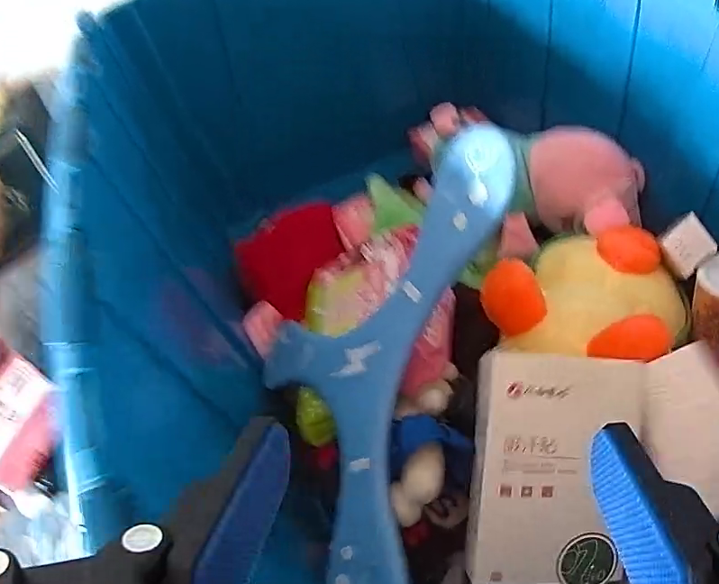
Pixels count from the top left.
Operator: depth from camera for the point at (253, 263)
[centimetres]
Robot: The point at (253, 263) sits about 47.5 cm away.
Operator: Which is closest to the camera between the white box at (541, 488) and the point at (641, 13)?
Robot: The white box at (541, 488), by the look of it.
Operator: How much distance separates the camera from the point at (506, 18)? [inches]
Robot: Roughly 18.7 in from the viewpoint.
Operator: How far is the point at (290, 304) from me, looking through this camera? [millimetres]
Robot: Roughly 452 mm from the viewpoint.
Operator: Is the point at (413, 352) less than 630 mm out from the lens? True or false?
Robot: true
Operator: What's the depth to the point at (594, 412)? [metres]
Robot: Roughly 0.238 m.
